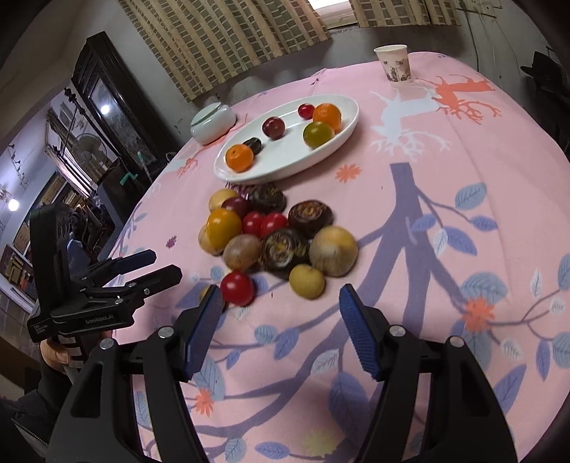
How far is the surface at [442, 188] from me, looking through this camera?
Roughly 16.9 centimeters from the viewpoint.
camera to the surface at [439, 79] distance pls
It's about 27.2 centimeters away.
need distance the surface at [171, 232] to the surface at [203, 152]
roughly 28.0 centimeters
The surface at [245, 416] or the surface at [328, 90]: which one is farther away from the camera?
The surface at [328, 90] is farther.
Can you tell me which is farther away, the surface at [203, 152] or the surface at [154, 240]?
The more distant is the surface at [203, 152].
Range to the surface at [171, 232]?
Estimated at 35.6 centimeters.
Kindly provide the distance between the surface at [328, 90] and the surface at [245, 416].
Approximately 57.5 centimeters.
